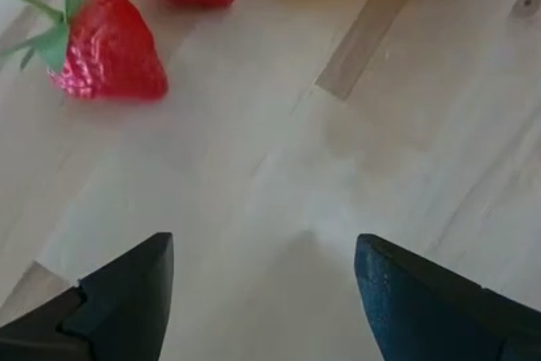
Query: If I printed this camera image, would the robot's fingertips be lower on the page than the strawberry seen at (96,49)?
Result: yes
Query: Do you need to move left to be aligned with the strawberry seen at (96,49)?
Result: yes
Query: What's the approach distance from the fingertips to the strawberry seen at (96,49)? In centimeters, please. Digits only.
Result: 1.9
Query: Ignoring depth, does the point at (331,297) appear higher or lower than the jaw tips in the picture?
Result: lower
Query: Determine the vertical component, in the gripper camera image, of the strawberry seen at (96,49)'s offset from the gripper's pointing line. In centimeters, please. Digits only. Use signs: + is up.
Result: +4.9
